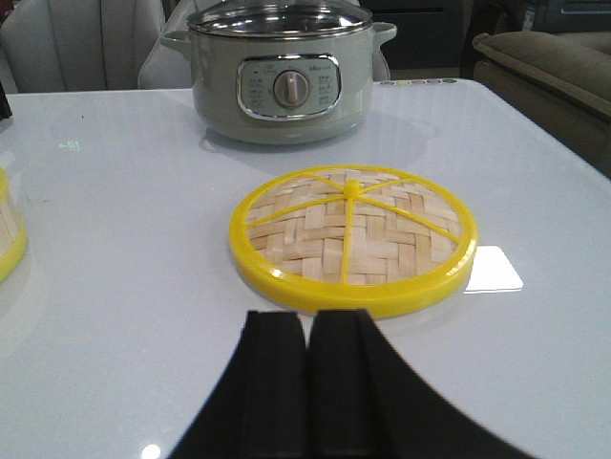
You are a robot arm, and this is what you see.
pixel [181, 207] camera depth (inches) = 19
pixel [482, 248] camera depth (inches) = 17
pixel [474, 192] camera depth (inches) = 20
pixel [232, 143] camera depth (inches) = 25
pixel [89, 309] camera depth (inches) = 14
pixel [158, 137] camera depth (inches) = 26
